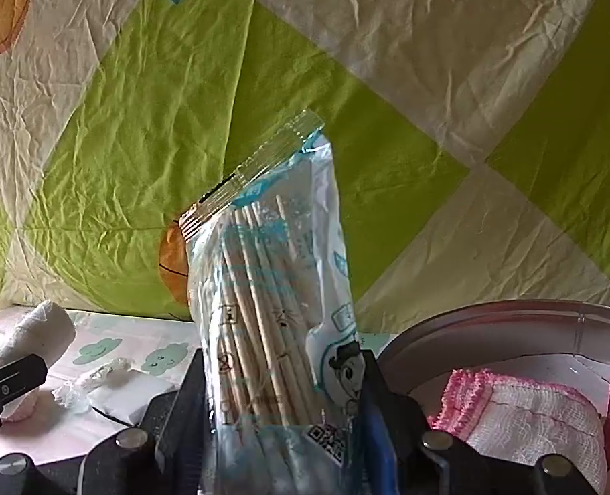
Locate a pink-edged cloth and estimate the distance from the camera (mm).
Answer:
(517, 416), 185 mm

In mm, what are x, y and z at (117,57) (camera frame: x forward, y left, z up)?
(367, 194, 202)

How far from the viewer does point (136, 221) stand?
0.42m

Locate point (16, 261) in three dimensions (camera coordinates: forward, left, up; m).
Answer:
(0.513, 0.437, -0.020)

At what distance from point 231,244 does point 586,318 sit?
327 mm

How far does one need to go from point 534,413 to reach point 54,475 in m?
0.22

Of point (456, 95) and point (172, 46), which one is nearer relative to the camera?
point (456, 95)

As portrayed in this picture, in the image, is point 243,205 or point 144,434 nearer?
point 144,434

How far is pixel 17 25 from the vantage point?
385mm

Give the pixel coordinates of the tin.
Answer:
(577, 322)

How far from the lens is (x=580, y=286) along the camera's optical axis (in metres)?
0.35

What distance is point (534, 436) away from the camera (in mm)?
172

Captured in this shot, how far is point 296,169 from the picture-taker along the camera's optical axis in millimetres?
123

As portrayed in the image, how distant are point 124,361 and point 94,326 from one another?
199mm

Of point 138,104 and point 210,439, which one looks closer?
point 210,439

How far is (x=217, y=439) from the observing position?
0.289 ft

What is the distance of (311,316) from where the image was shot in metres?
0.10

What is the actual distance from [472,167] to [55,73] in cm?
46.4

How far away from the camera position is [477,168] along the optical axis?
0.34 metres
